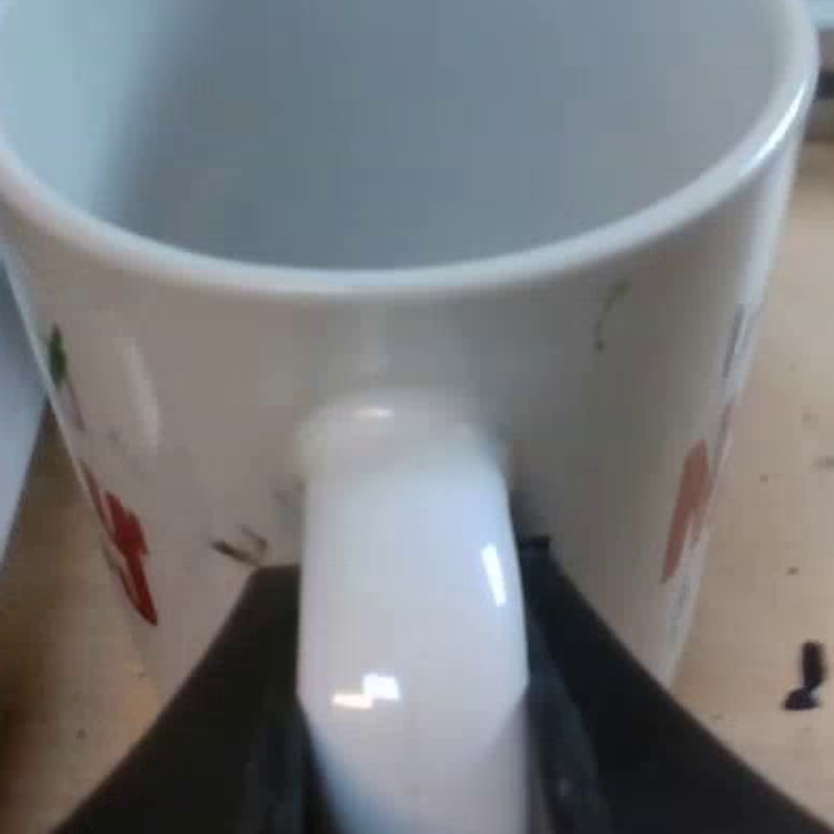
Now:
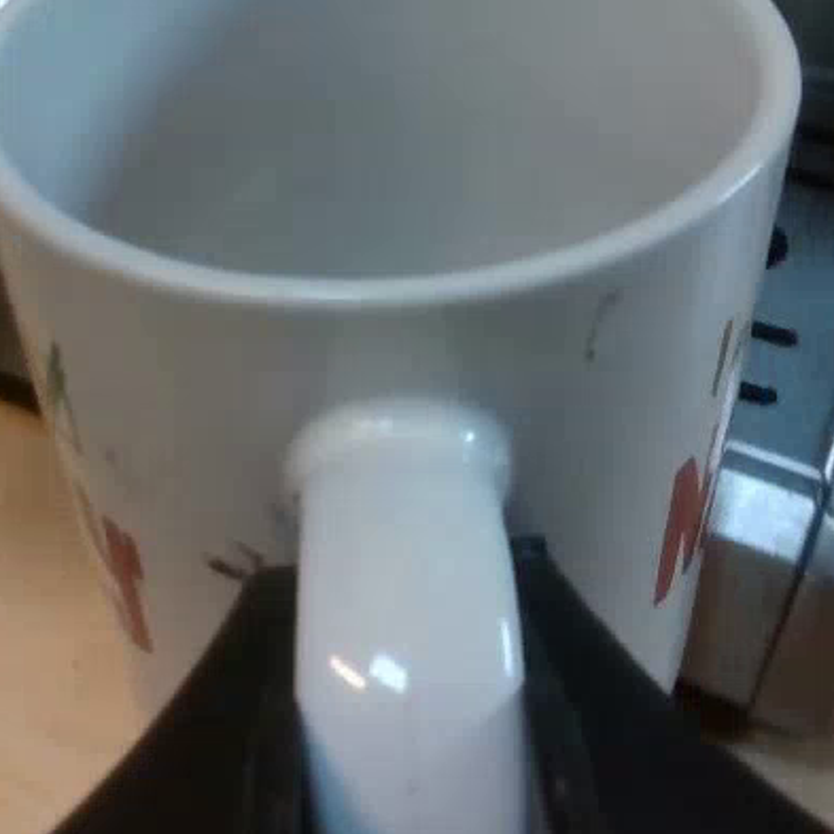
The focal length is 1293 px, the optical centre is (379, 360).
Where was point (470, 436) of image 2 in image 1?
moved
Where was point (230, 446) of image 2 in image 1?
moved
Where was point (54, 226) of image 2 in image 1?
moved
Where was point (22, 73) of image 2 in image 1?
moved
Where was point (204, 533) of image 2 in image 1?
moved
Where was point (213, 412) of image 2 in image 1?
moved
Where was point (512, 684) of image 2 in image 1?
moved
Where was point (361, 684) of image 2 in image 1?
moved
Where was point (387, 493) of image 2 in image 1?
moved
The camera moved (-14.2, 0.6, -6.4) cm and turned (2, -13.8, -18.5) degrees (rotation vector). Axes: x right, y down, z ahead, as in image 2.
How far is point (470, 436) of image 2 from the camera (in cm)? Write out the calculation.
Same point in image 1: it moved, so can't triangulate
Depth ~ 11.0 cm
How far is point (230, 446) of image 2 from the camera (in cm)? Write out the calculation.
Same point in image 1: it moved, so can't triangulate
Depth ~ 11.6 cm
